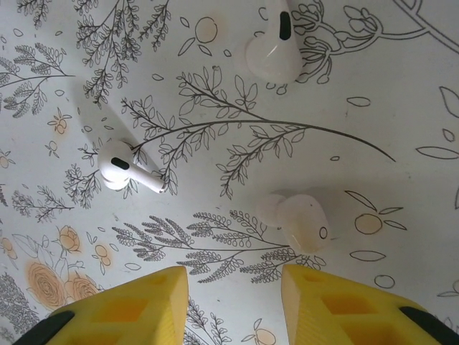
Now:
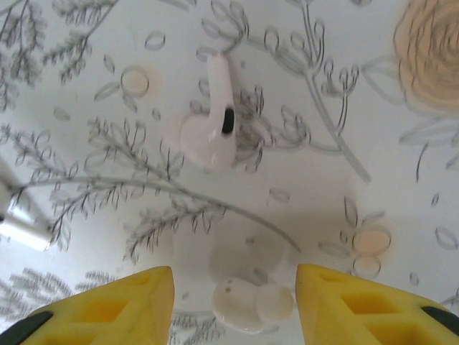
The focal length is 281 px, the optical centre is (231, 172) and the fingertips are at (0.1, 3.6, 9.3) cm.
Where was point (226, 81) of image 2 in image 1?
out of view
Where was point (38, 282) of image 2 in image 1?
[160, 227]
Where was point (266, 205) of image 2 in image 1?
[345, 116]
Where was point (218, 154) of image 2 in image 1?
[282, 63]
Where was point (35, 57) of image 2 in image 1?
[134, 36]
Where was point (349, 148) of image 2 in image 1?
[431, 24]
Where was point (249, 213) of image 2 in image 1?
[329, 130]
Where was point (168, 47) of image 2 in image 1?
out of view
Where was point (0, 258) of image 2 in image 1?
[134, 208]
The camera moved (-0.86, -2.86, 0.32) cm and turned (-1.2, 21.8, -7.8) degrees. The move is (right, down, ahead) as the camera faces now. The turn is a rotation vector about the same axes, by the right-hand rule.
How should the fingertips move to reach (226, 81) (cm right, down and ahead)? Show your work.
In image 1: out of view, so can't triangulate
Depth by eye: about 7.8 cm
Right of the camera = (x - centre x) * depth / focal length = (226 - 231) * 7.8 / 281 = -0.1 cm
Down from the camera = (y - centre y) * depth / focal length = (81 - 172) * 7.8 / 281 = -2.5 cm
Offset = (right, down, depth) - fingertips = (-0.1, -2.5, 7.8) - (0.1, 3.6, 9.3) = (-0.2, -6.1, -1.5) cm
Is that point where the fingertips would close? no
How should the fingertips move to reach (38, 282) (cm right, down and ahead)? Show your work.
In image 1: (160, 227)
Lens distortion: small
Without the rotation = (160, 227) rotated by (1.2, -21.8, 7.8) degrees = (19, 211)
Shift in y = 211 - 282 = -71 px
Pixels from centre = 211 - 172 = 39 px
Depth = (focal length * move down - pixels from centre * move ahead) / shift = (281 * (-2.86) - 39 * 0.32) / (-71) = (-803.66 - 12.48) / (-71) = -816.14 / (-71) = 11.5 cm
Right of the camera = (x - centre x) * depth / focal length = (38 - 231) * 11.5 / 281 = -7.9 cm
Down from the camera = (y - centre y) * depth / focal length = (282 - 172) * 11.5 / 281 = 4.5 cm
Offset = (right, down, depth) - fingertips = (-7.9, 4.5, 11.5) - (0.1, 3.6, 9.3) = (-8.0, 0.9, 2.2) cm
Is that point where the fingertips would close? no
